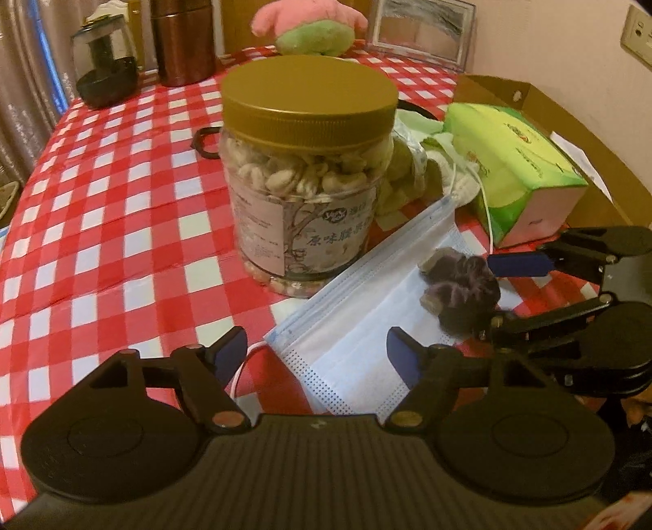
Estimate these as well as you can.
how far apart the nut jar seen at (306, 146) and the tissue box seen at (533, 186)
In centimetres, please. ~17.4 centimetres
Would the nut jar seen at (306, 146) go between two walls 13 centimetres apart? Yes.
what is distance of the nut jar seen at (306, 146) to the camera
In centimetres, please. Estimated at 12.4 centimetres.
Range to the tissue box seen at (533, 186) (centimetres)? The depth is 18.0 centimetres.
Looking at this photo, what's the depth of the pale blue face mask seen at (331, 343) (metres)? 0.191 metres from the camera.
